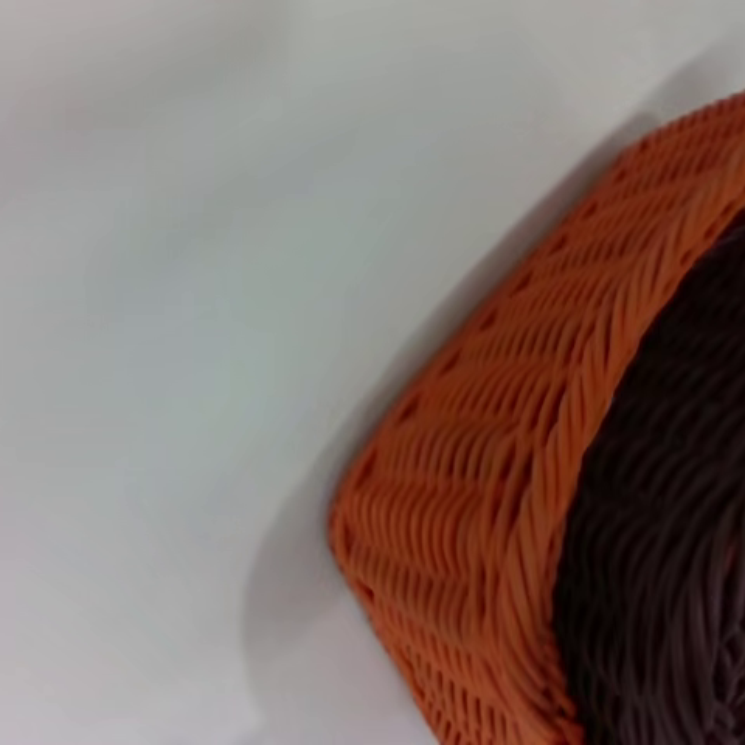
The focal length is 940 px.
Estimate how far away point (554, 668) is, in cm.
21.4
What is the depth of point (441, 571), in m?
0.232
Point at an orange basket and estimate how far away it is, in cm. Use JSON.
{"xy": [449, 512], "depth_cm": 23.3}
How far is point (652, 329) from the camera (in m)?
0.255
